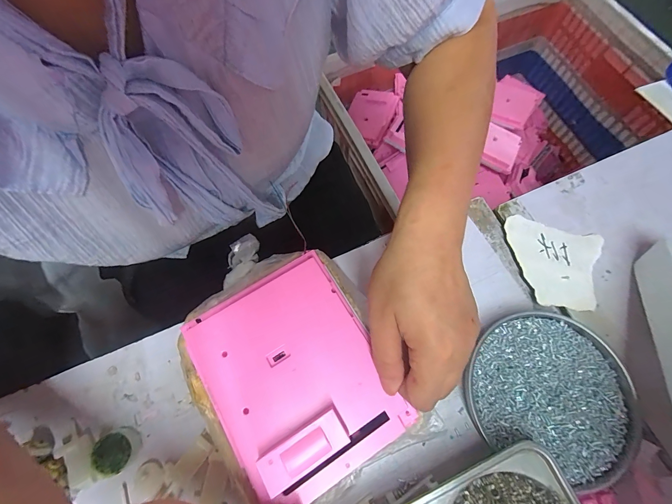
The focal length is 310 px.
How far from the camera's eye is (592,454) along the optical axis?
0.254 metres

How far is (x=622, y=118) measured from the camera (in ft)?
2.919

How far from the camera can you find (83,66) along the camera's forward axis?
16.1 cm

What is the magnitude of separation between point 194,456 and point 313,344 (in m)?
0.148

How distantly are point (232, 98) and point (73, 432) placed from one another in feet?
1.031

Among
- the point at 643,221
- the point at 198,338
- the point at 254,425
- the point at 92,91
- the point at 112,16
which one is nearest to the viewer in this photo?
the point at 112,16

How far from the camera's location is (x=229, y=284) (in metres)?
0.294

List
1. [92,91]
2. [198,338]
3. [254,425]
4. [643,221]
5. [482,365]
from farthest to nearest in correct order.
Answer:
[643,221] → [482,365] → [198,338] → [254,425] → [92,91]

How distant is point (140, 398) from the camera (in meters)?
0.289

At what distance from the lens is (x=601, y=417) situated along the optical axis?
266mm

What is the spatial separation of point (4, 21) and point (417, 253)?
23.6 cm

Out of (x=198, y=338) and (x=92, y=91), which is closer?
(x=92, y=91)

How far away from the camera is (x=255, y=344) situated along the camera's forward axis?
0.811ft

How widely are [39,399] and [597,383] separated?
503 mm

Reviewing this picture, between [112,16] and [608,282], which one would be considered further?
[608,282]

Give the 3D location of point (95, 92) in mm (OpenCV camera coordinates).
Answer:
(-137, -90, 179)

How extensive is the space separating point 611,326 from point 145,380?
44.0 centimetres

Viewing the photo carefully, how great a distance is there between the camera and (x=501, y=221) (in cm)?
34.1

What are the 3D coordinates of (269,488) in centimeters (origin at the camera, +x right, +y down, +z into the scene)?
(-4.2, 15.1, 20.0)

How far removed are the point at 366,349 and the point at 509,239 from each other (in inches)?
7.92

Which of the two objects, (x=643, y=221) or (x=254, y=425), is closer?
(x=254, y=425)

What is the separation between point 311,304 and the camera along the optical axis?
0.259 m

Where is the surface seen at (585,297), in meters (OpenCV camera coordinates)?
(0.244, 0.045, 0.308)
